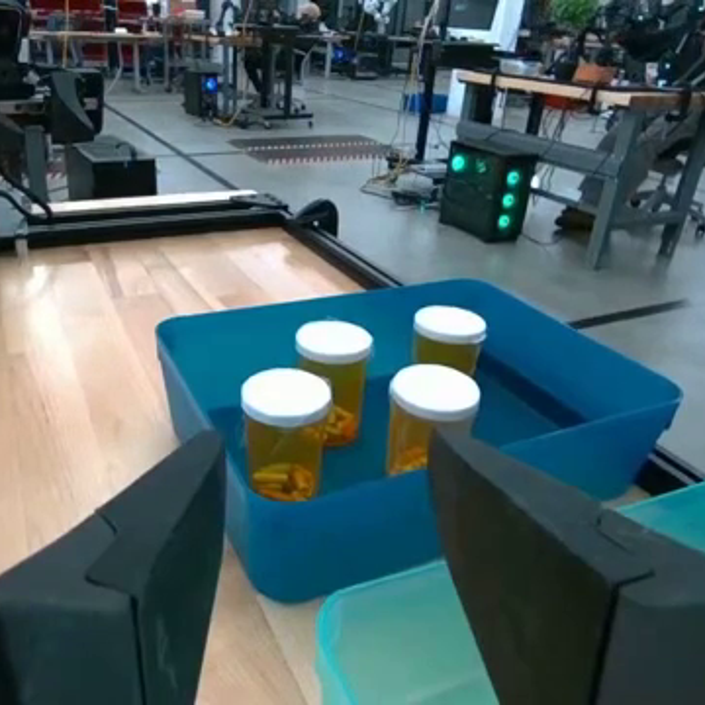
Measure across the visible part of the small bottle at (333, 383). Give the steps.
Physical size ≈ 7.6 cm
Edge pixels: (333, 322), (333, 445)
Size in the image = 445 - 322 = 123 px
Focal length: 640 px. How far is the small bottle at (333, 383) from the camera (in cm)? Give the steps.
Distance from the camera = focal length * physical size / size in the image = 640 * 7.6 / 123 = 39.5 cm
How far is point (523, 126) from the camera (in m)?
3.203
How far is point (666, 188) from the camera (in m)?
3.099
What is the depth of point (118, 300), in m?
0.595
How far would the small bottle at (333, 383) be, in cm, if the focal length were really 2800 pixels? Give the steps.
Distance from the camera = focal length * physical size / size in the image = 2800 * 7.6 / 123 = 173.0 cm
